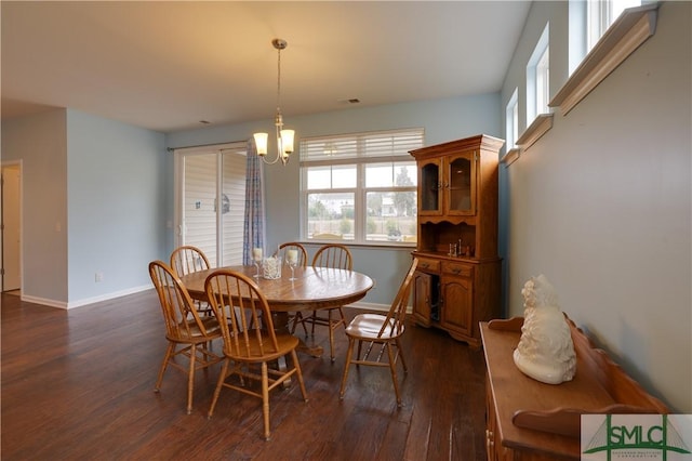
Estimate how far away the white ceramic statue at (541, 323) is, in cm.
108.5
